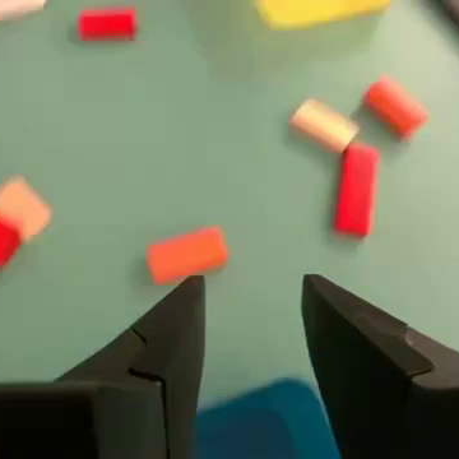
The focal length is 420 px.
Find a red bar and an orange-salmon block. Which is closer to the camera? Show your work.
Red bar: pixel (361, 157), depth ≈ 39.6 cm
Orange-salmon block: pixel (189, 254), depth ≈ 34.0 cm
Compare the depths: 34.0 < 39.6
Closer: orange-salmon block
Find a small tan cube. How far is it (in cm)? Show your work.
Pixel: (18, 204)
Opposite edges: (0, 187), (42, 230)
Apparent size = sqrt((42 - 0)^2 + (230 - 187)^2) = 60 px
True size ≈ 4.7 cm
Distance from the camera = focal length * true size / apparent size = 420 * 4.7 / 60 = 32.9 cm
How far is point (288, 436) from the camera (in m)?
0.30
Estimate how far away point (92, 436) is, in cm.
3.5
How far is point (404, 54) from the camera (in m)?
0.49
